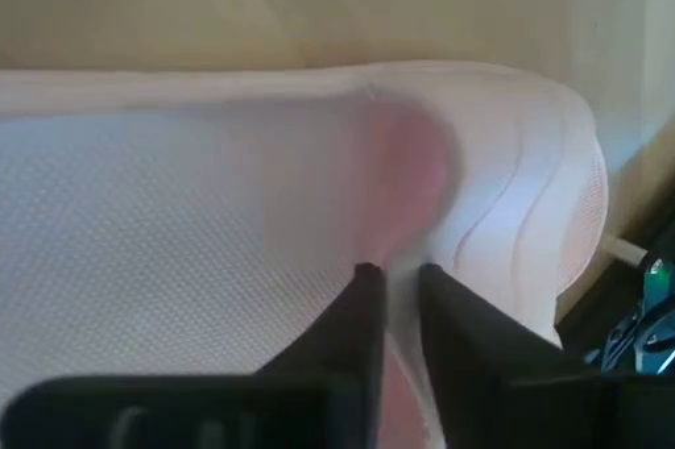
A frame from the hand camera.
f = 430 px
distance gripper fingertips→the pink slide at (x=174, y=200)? ~2.5 inches
